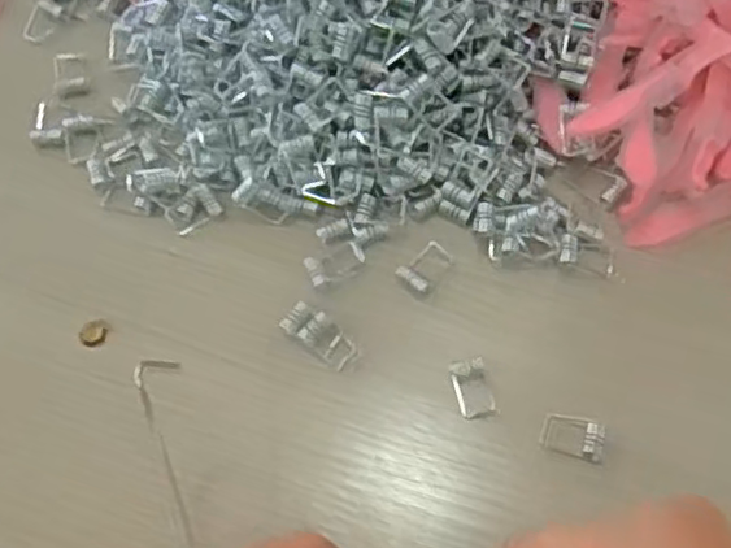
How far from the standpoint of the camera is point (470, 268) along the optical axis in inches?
13.77

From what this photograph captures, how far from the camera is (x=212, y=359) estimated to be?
0.340m

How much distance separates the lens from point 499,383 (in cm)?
32.6

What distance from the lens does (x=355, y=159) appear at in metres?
0.357

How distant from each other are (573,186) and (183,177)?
16.6 centimetres

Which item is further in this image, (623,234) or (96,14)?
(96,14)

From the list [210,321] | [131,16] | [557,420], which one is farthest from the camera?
[131,16]

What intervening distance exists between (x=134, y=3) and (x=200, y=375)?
7.36 inches

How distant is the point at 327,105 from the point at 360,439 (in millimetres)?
138

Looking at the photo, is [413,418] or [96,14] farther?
[96,14]

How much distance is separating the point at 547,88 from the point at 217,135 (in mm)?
144

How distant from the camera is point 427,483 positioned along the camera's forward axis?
0.314 m

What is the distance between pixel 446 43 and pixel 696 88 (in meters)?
0.109

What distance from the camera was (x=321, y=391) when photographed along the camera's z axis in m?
0.330

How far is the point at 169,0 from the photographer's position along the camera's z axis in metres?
0.399

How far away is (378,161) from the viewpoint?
0.357 m

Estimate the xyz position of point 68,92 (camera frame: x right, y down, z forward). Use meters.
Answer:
(-0.135, -0.082, 0.403)

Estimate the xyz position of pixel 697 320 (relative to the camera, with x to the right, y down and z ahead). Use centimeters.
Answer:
(13.3, 1.8, 33.6)

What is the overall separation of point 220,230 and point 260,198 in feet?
0.073

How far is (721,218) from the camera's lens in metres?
0.347

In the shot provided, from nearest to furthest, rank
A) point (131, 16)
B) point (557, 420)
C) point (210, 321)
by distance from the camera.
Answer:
1. point (557, 420)
2. point (210, 321)
3. point (131, 16)

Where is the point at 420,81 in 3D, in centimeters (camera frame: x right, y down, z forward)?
(2.3, -7.9, 35.3)

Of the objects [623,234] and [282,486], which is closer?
[282,486]
